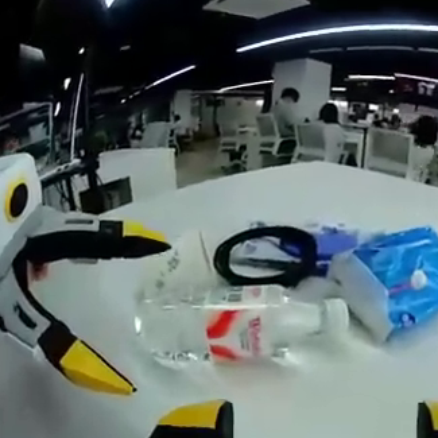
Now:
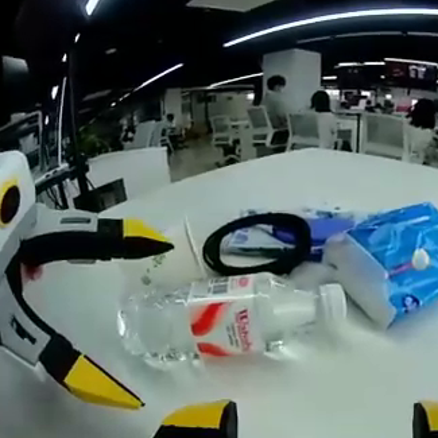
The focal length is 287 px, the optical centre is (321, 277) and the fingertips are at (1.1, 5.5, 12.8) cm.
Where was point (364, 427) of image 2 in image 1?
[362, 431]
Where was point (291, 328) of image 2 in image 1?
[298, 336]
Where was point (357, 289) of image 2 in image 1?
[359, 304]
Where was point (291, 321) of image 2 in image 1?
[298, 330]
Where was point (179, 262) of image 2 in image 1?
[192, 268]
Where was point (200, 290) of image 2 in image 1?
[215, 297]
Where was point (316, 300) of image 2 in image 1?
[322, 313]
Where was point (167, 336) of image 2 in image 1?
[182, 337]
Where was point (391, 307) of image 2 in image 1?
[389, 323]
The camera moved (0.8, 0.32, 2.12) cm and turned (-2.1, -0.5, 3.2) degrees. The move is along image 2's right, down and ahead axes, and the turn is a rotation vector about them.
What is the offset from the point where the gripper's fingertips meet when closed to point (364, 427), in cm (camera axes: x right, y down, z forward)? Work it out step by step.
In image 1: (362, 431)
Lens distortion: significant, but it mostly cancels in the depth
Without the rotation = (362, 431) rotated by (2.1, 0.5, -3.2) degrees = (372, 415)
Parallax in y = 415 - 427 = -12 px
Pixels from centre = 415 - 277 = 138 px
Depth = (focal length * move down - pixels from centre * move ahead) / parallax = (287 * 0.32 - 138 * 2.12) / (-12) = (91.84 - 292.56) / (-12) = -200.72 / (-12) = 16.7 cm
Right of the camera ≈ 2.8 cm
Down from the camera ≈ 9.8 cm
Offset = (right, down, depth) - fingertips = (2.8, 9.8, 16.7) - (1.1, 5.5, 12.8) = (1.7, 4.3, 3.9) cm
If I closed now, would that point be between the fingertips? no
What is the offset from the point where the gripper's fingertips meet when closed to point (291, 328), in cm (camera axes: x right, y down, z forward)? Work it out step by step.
In image 1: (298, 336)
Lens distortion: too large to triangulate
Estimated depth ≈ 22.3 cm
Right of the camera = (x - centre x) * depth / focal length = (291 - 321) * 22.3 / 287 = -2.3 cm
Down from the camera = (y - centre y) * depth / focal length = (328 - 277) * 22.3 / 287 = 4.0 cm
Offset = (right, down, depth) - fingertips = (-2.3, 4.0, 22.3) - (1.1, 5.5, 12.8) = (-3.4, -1.5, 9.5) cm
If I closed now, would that point be between the fingertips? no
